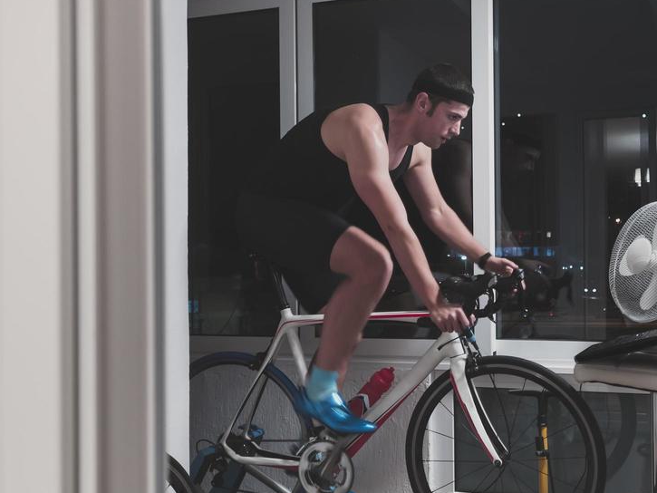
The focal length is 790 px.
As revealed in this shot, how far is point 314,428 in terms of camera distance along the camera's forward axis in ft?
9.93

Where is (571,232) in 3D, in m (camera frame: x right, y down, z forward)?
(0.93, -0.05, 2.95)

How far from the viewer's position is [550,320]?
2.99 m

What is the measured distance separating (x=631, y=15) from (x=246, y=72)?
162cm

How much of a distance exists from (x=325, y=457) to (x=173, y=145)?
4.10 ft

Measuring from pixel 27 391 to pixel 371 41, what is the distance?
2576 mm

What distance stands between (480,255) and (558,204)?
362 millimetres

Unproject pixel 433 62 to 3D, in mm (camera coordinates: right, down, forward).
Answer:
(427, -741, 3156)

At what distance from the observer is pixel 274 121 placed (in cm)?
342

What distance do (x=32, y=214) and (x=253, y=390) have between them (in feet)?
7.57

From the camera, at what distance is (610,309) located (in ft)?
9.49

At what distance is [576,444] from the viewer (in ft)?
9.61

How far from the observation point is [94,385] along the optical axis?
3.09 ft

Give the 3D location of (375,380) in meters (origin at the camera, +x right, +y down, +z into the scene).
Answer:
(0.19, 0.51, 3.04)

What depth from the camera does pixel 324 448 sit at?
2.97 meters

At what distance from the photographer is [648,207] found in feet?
8.14

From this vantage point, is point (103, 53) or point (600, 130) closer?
point (103, 53)

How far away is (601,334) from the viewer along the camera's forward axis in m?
2.90

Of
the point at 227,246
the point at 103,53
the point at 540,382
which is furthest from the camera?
the point at 227,246

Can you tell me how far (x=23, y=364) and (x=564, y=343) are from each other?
2.39 metres

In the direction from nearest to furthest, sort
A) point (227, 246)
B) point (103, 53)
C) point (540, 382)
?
point (103, 53) → point (540, 382) → point (227, 246)

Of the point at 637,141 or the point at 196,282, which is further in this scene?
the point at 196,282
